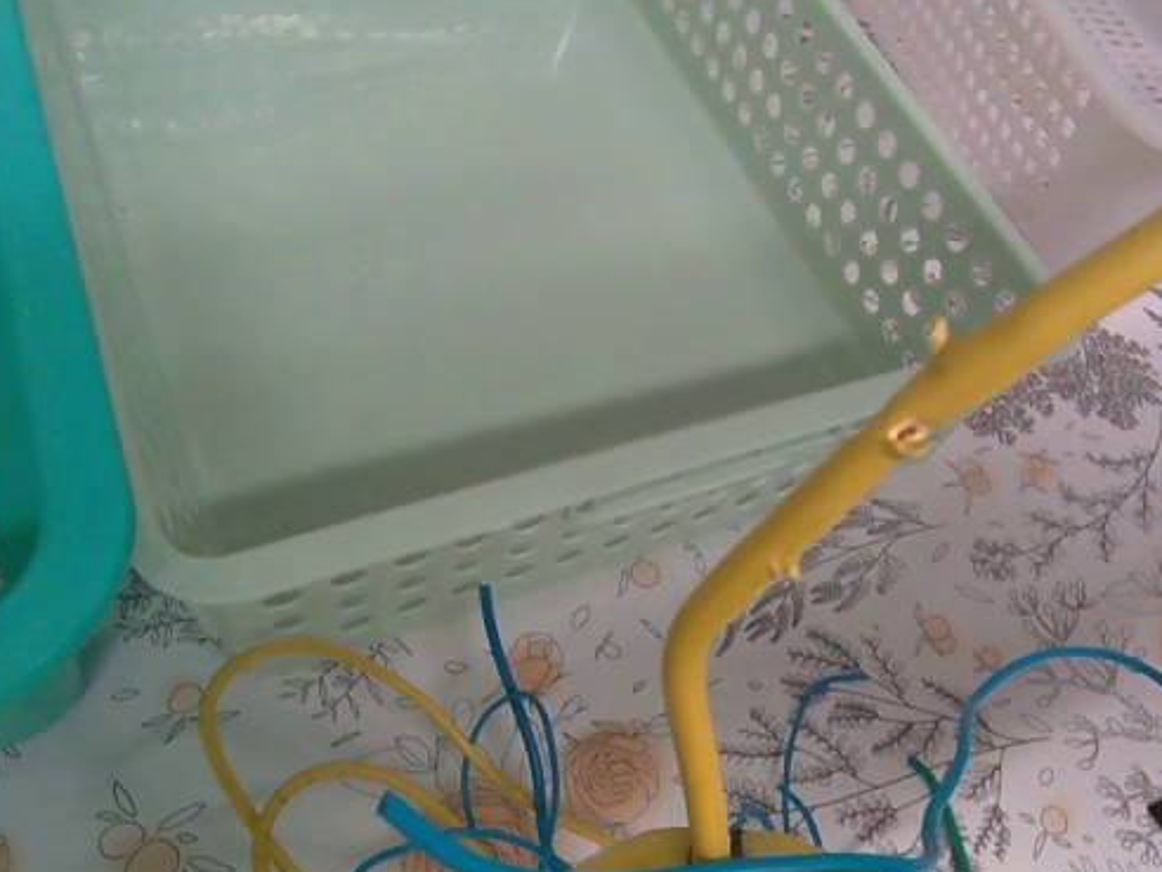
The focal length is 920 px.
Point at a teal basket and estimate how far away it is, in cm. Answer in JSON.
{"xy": [41, 459], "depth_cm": 15.4}
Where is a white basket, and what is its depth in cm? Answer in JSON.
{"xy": [1092, 95], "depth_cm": 30.9}
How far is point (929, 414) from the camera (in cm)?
6.3
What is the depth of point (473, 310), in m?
0.321
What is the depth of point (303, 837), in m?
0.232
